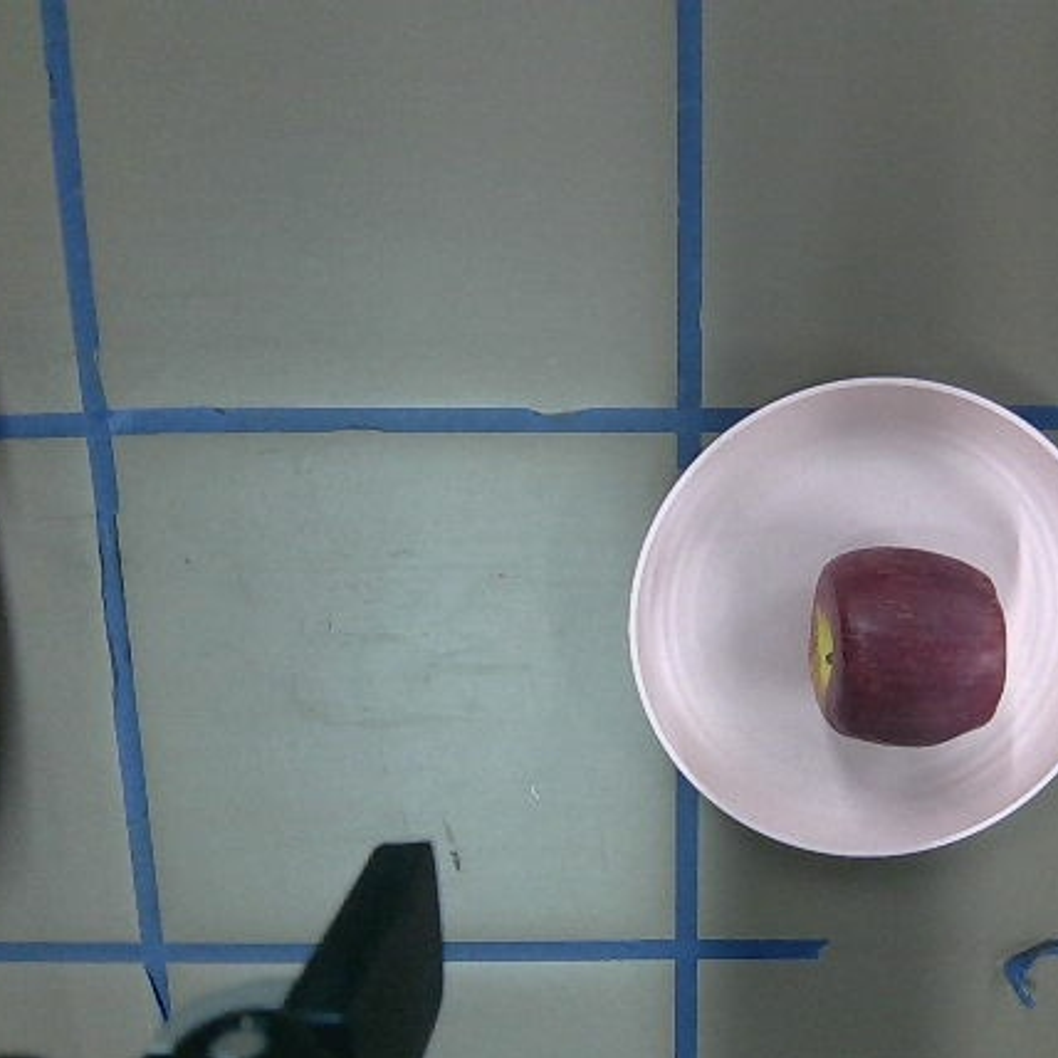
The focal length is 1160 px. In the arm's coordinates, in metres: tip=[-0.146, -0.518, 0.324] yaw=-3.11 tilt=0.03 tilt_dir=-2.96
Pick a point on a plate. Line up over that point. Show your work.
Plate: at (859, 463)
Spot straight below the gripper: (719, 527)
Error right in the picture ≈ 0.057 m
Error up in the picture ≈ 0.024 m
Picture right, in the arm's axes = (cos(yaw), sin(yaw)) = (cos(-3.11), sin(-3.11)) = (-1.000, -0.032)
Picture up, in the arm's axes = (-sin(yaw), cos(yaw)) = (0.032, -1.000)
Move = error right · picture right + error up · picture up = 0.057 · (-1.000, -0.032) + 0.024 · (0.032, -1.000) = (-0.056, -0.026) m
Goal = tip + move = (-0.146, -0.518) + (-0.056, -0.026) = (-0.202, -0.544) m
Distance to move = √((-0.056)² + (-0.026)²) = 0.062 m
Lined up before moving (within 0.02 m)? 0.062 ≥ 0.02, so no
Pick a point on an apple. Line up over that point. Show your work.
Apple: at (908, 619)
Spot straight below the gripper: (719, 527)
Error right in the picture ≈ 0.064 m
Error up in the picture ≈ -0.024 m
Picture right, in the arm's axes = (cos(yaw), sin(yaw)) = (cos(-3.11), sin(-3.11)) = (-1.000, -0.032)
Picture up, in the arm's axes = (-sin(yaw), cos(yaw)) = (0.032, -1.000)
Move = error right · picture right + error up · picture up = 0.064 · (-1.000, -0.032) + (-0.024) · (0.032, -1.000) = (-0.065, 0.022) m
Goal = tip + move = (-0.146, -0.518) + (-0.065, 0.022) = (-0.211, -0.496) m
Distance to move = √((-0.065)² + 0.022²) = 0.069 m
Lined up before moving (within 0.02 m)? 0.069 ≥ 0.02, so no
